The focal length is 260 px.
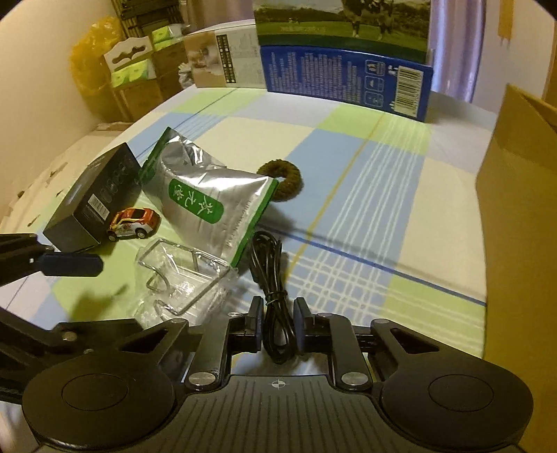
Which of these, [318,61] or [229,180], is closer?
[229,180]

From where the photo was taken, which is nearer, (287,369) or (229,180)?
(287,369)

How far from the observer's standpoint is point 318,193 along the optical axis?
24.2 cm

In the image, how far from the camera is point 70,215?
0.185m

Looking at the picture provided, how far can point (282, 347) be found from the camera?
0.459 ft

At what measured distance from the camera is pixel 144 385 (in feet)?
0.156

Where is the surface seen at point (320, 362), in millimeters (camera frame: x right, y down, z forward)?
(26, 74, 145)

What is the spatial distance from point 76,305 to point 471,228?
383 millimetres

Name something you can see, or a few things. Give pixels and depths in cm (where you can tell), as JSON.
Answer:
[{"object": "brown hair tie", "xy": [284, 184]}, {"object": "tan carton", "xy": [223, 59], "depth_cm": 40.4}, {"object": "open cardboard box", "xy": [522, 209]}, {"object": "coiled black cable", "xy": [268, 258]}, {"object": "blue milk carton box", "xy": [345, 77], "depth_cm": 32.8}, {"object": "toy car", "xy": [134, 223], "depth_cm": 22.6}]

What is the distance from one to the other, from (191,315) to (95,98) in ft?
5.348

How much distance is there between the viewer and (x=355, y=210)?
8.81 inches

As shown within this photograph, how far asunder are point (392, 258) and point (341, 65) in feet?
0.988

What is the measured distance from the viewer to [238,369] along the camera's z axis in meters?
0.150

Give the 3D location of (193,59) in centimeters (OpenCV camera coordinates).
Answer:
(-17.4, -37.4, 42.3)

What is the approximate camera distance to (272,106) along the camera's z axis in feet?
1.228

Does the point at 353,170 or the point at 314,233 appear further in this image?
the point at 353,170

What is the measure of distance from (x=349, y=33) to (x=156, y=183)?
32.5cm

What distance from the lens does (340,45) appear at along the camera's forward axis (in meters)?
0.293
